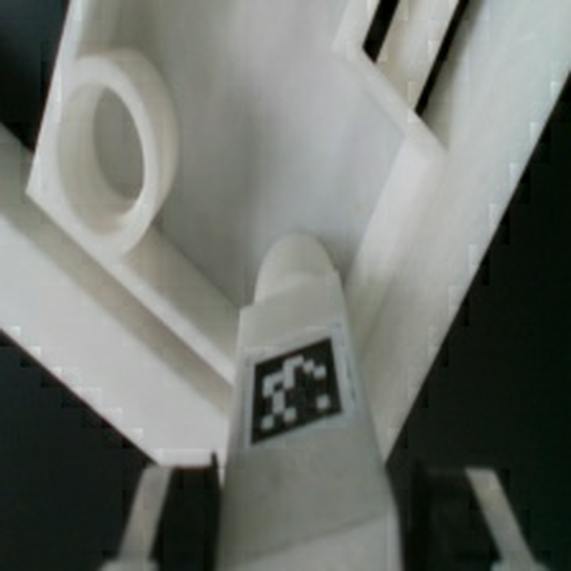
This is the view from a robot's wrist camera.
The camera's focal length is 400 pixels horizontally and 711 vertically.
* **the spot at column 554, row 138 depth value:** 15 centimetres
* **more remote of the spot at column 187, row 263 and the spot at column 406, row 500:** the spot at column 406, row 500
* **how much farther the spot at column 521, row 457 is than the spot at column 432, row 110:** 4 centimetres
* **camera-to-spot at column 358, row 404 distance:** 7 centimetres
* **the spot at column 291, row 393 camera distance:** 8 centimetres
